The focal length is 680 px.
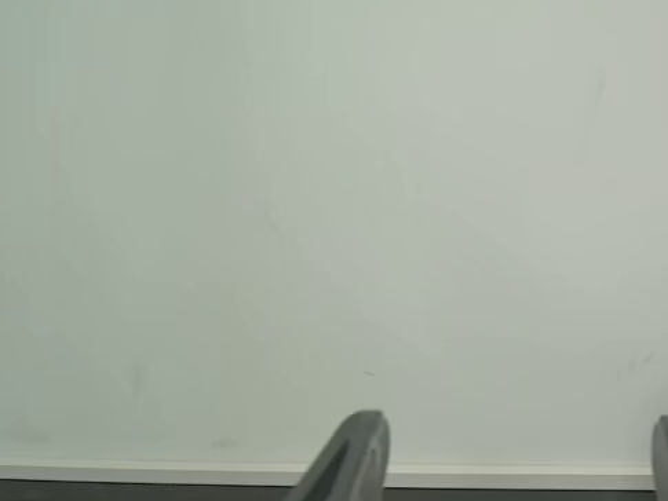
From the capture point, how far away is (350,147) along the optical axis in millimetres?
685

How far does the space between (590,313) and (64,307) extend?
586 mm

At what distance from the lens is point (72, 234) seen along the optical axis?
2.698 ft

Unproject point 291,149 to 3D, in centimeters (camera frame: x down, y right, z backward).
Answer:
(-9.3, -3.6, -70.5)

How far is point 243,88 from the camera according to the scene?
70.2cm

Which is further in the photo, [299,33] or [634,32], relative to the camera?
[299,33]

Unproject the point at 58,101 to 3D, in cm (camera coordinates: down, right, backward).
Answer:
(-13.5, -25.2, -77.0)

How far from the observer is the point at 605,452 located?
703mm

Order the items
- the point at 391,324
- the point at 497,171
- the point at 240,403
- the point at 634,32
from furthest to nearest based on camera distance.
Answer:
the point at 240,403 > the point at 391,324 > the point at 497,171 > the point at 634,32

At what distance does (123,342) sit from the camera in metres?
0.856

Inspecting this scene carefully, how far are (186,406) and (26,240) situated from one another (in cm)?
24.0

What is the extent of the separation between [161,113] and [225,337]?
0.236m

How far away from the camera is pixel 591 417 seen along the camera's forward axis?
69.4 centimetres

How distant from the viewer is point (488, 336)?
2.307 ft

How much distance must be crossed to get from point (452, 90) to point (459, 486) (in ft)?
1.447

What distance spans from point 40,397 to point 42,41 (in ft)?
1.373

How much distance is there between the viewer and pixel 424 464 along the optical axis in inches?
30.96

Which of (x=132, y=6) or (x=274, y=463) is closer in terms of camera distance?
(x=132, y=6)

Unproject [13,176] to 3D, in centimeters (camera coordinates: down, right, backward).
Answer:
(-6.7, -31.7, -81.9)

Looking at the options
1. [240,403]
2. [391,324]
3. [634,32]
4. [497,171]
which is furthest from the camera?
[240,403]

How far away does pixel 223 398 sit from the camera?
840 mm

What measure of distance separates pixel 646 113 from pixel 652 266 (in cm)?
14.3
